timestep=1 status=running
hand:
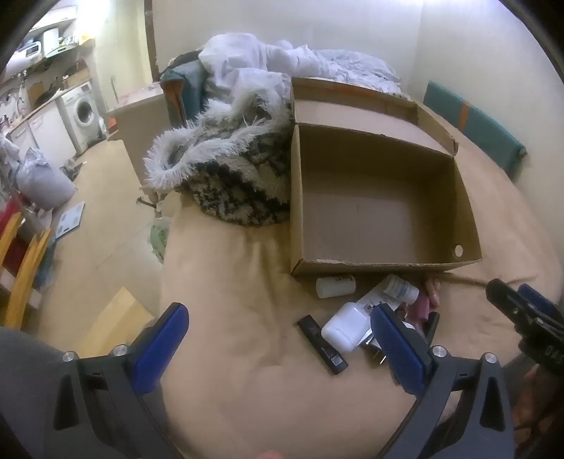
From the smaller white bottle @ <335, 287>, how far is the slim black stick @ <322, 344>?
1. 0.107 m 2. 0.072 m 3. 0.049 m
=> 2
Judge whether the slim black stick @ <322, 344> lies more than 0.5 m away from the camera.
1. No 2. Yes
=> 1
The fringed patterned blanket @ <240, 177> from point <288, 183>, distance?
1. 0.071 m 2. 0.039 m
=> 1
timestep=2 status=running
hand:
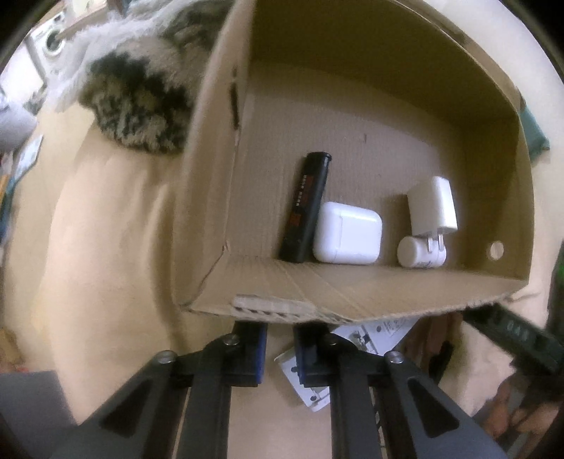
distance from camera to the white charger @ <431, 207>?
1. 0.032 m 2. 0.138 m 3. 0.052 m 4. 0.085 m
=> 2
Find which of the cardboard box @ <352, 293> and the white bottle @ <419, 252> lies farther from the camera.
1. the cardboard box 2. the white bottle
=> 2
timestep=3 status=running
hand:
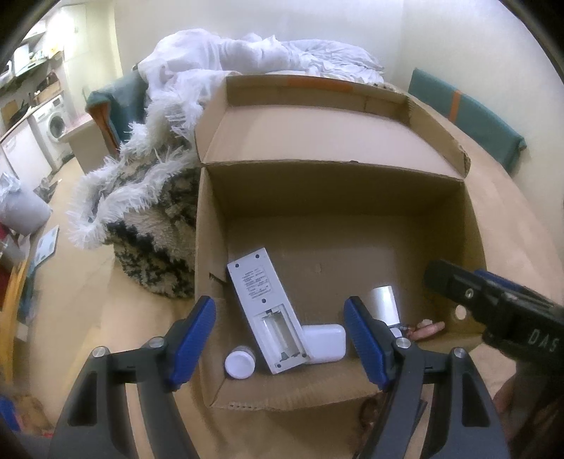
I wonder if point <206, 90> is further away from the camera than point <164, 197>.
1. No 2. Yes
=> 2
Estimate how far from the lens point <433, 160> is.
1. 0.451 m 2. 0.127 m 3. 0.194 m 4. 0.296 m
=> 3
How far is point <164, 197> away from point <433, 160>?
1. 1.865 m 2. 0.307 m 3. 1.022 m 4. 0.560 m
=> 2
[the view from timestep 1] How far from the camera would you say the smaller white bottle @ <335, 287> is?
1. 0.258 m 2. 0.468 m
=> 1
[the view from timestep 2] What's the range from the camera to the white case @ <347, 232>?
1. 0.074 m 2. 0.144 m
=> 2
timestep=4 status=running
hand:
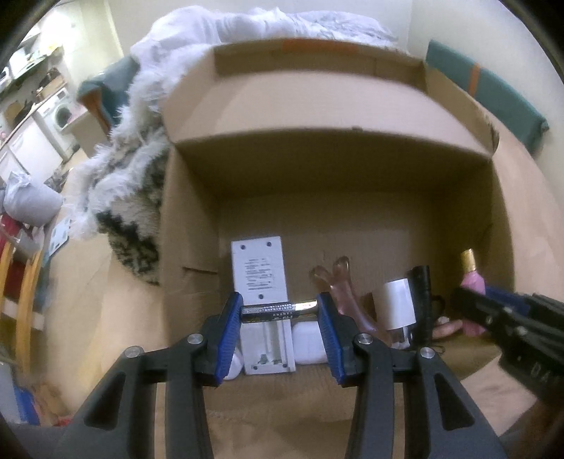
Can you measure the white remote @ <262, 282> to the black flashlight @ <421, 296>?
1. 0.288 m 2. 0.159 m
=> 2
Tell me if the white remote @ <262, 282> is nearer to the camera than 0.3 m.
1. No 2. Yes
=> 2
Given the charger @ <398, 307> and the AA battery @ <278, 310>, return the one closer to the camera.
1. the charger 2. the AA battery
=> 2
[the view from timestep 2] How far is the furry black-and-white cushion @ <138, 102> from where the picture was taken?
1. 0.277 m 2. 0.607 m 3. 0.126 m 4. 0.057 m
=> 3
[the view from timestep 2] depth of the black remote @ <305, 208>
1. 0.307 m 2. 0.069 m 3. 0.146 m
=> 3
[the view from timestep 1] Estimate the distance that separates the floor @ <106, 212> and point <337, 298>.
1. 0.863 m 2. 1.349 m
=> 2
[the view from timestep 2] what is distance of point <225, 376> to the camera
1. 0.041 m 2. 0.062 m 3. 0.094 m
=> 2
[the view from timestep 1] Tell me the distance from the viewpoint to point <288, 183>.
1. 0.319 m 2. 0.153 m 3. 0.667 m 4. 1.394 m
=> 1
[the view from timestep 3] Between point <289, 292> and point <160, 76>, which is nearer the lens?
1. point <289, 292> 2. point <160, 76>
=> 1
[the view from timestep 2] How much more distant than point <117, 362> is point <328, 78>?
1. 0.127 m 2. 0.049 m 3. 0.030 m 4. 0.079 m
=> 2
